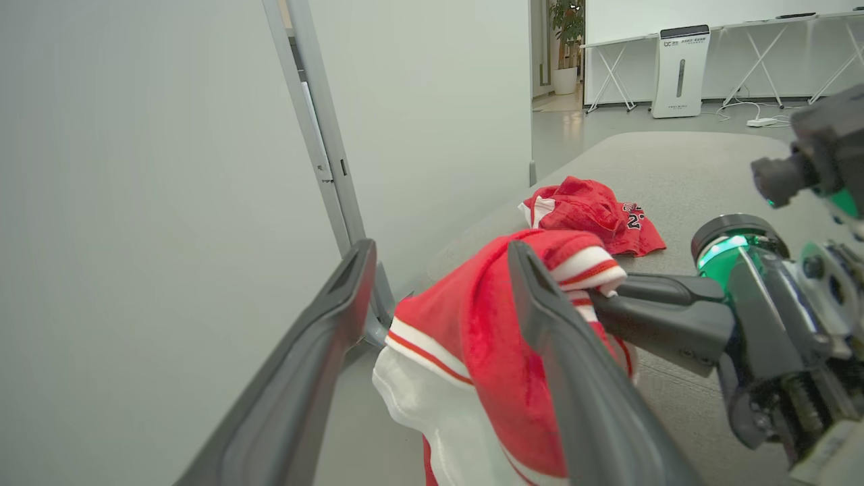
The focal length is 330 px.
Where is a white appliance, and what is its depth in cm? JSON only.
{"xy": [682, 48], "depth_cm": 260.5}
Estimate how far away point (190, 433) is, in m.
0.55
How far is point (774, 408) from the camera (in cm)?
9.9
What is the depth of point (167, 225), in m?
0.49
